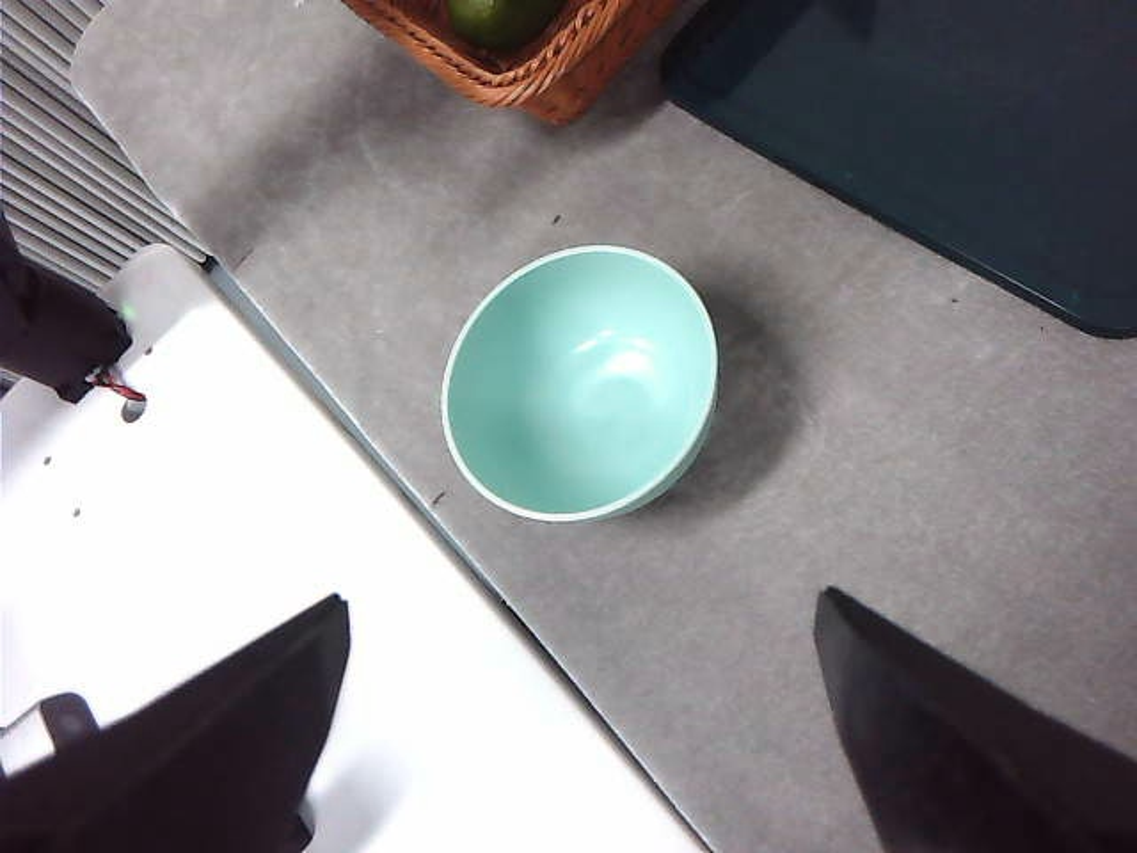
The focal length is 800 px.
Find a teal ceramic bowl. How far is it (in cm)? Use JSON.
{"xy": [581, 372], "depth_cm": 38.1}
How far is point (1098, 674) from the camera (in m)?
0.276
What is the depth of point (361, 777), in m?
0.358
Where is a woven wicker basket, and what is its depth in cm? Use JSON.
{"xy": [555, 79], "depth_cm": 37.4}
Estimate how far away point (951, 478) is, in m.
0.312
